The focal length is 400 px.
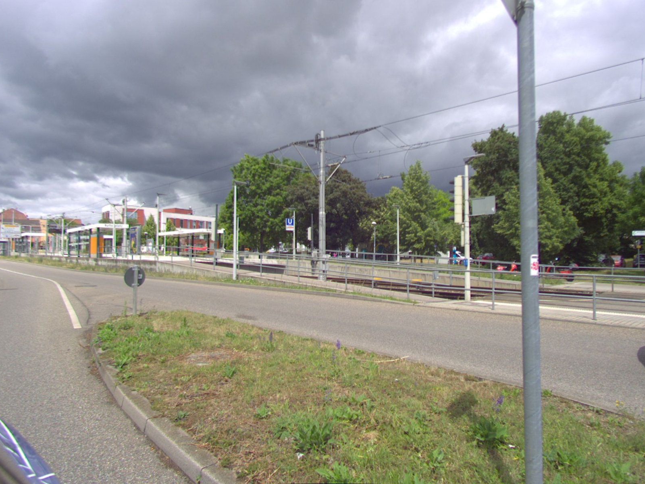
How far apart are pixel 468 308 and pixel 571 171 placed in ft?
93.5

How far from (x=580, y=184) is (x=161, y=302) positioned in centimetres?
3180

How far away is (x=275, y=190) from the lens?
5267 cm

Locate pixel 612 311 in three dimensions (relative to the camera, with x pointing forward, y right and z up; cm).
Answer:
(915, 671, -157)

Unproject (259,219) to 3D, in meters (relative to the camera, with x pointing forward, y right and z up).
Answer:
(45.55, -7.11, 2.49)

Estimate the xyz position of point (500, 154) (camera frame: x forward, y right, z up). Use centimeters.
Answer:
(3109, 1396, 667)

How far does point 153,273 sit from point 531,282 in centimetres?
1933

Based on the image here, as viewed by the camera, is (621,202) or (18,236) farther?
(18,236)

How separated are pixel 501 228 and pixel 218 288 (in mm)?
20586

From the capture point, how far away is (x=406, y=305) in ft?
34.0

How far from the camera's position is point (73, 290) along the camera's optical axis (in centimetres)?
1480

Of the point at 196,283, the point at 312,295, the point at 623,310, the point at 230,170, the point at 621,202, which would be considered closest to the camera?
the point at 623,310

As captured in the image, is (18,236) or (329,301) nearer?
(329,301)

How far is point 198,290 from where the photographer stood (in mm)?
14650

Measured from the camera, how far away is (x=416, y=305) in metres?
10.2

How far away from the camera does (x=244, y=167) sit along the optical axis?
50044 millimetres

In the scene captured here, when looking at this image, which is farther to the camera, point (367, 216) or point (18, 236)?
point (18, 236)

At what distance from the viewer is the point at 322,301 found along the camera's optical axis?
11.1 meters

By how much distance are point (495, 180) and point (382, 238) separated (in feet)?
42.5

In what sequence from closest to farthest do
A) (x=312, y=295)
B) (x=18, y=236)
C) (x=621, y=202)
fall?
(x=312, y=295), (x=621, y=202), (x=18, y=236)

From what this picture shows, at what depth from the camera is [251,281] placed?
16.3 metres

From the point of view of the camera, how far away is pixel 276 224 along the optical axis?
44.2 meters

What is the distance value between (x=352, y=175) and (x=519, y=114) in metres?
39.1
